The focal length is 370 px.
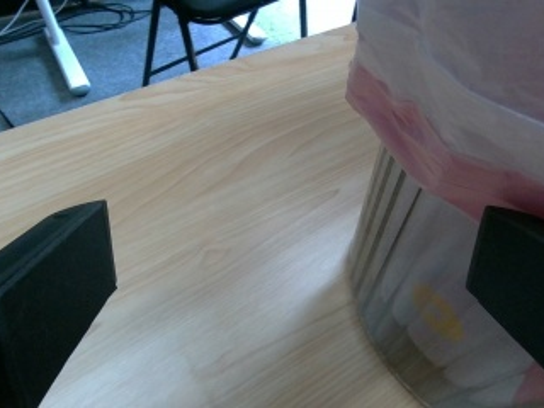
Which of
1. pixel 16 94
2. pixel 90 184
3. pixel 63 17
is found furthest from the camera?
pixel 63 17

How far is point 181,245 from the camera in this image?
0.232m

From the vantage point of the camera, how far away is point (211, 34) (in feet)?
5.053

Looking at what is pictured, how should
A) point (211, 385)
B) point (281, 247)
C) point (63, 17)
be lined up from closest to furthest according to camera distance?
1. point (211, 385)
2. point (281, 247)
3. point (63, 17)

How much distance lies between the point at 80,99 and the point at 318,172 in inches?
50.80

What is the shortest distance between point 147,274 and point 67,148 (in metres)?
0.136

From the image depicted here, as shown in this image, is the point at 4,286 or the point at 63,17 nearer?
the point at 4,286

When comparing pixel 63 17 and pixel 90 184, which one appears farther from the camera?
pixel 63 17

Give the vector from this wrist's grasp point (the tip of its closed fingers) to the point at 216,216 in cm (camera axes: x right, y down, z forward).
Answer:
(-4.2, 0.1, 13.4)

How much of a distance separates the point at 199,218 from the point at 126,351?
0.092 m

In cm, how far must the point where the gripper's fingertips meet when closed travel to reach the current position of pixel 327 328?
11.2

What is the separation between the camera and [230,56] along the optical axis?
1.483 m

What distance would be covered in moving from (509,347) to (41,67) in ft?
5.616

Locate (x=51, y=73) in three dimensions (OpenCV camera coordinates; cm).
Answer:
(-84.8, -50.1, 137.7)

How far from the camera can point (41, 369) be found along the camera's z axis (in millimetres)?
62

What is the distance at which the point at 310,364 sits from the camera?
0.192 metres

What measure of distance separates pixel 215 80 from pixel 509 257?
31.4 cm

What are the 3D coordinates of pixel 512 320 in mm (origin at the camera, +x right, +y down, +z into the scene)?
(52, 25, 81)

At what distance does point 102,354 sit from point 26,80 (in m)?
1.528

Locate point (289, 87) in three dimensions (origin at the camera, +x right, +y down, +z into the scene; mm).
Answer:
(16, -109, 347)

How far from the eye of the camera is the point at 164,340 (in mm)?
194

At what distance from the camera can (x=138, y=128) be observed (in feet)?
0.981

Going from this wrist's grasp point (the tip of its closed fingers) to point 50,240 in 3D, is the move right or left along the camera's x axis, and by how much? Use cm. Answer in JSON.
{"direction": "left", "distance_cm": 4.6}

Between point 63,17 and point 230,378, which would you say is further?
point 63,17

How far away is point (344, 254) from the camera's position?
0.235 meters

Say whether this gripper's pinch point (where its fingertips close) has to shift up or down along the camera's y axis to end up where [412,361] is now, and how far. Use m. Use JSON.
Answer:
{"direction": "down", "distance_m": 0.069}

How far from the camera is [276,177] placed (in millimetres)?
273
